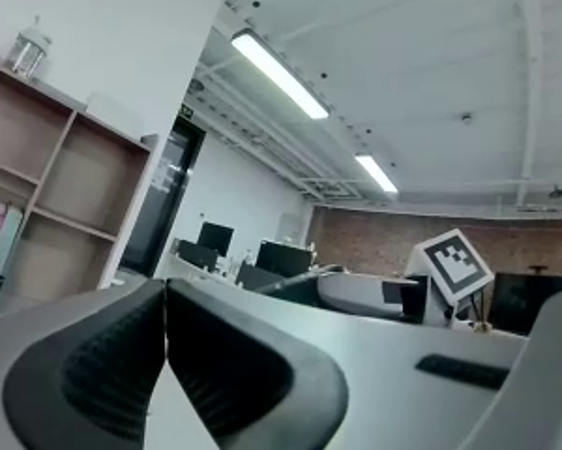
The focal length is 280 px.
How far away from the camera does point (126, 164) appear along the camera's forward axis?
0.784m

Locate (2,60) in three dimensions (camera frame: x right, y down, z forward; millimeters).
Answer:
(-711, -411, 410)

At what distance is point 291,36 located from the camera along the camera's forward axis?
6.837 feet

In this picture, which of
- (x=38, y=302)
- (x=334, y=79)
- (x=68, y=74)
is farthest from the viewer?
(x=334, y=79)

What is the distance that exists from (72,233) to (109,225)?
0.119m

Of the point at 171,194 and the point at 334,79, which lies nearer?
the point at 334,79

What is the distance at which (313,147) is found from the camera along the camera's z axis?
4.342 meters

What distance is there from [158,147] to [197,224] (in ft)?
11.395

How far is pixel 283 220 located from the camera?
5.765 m

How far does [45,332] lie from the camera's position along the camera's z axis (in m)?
0.060

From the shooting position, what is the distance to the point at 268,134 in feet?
12.678

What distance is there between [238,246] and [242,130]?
194.3cm

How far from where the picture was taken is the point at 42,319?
6.5 centimetres

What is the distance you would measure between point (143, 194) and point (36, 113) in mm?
427

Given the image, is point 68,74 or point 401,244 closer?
point 68,74

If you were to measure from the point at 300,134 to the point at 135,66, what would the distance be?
11.191ft

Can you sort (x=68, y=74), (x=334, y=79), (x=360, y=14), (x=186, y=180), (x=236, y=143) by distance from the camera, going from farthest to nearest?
(x=236, y=143), (x=186, y=180), (x=334, y=79), (x=360, y=14), (x=68, y=74)

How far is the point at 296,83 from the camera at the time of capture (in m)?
2.158

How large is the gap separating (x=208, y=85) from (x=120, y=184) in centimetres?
252.1

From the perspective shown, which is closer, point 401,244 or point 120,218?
point 120,218

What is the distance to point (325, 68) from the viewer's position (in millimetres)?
2592

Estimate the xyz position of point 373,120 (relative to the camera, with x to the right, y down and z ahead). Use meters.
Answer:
(1.154, -1.163, 3.389)

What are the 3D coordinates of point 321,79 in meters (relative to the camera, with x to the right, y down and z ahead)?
(0.491, -1.434, 2.774)
